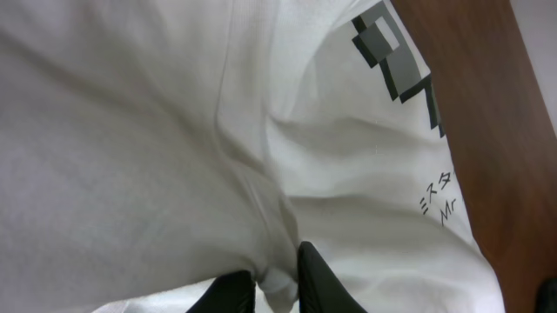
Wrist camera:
proximity winner pixel column 84, row 238 vs pixel column 364, row 94 - pixel column 84, row 238
pixel column 225, row 221 distance to camera - 11.2 centimetres
lens-to-pixel column 54, row 254 distance - 8.7 centimetres
estimated depth of pixel column 206, row 94 - 11.1 centimetres
distance camera to pixel column 77, row 87 - 9.0 centimetres
Euclidean pixel column 206, row 94–pixel column 54, row 254 - 7.3 centimetres
pixel column 117, row 169 distance to camera - 9.5 centimetres
